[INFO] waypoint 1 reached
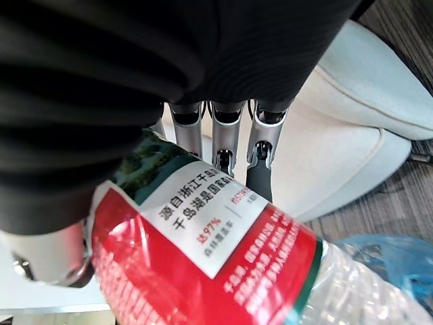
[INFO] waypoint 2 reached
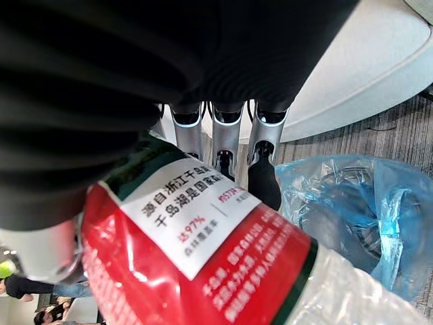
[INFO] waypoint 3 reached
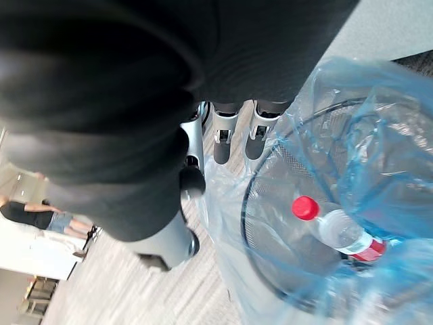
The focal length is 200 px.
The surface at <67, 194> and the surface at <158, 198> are 2.6 centimeters apart.
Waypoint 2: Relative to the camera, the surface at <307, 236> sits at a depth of 7.6 centimeters.
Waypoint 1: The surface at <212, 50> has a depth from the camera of 5.5 centimeters.
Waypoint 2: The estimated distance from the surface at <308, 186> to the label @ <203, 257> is 45.7 centimeters.
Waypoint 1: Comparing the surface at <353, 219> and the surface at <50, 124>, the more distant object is the surface at <353, 219>.
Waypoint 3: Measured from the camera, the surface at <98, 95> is 4.8 centimeters away.
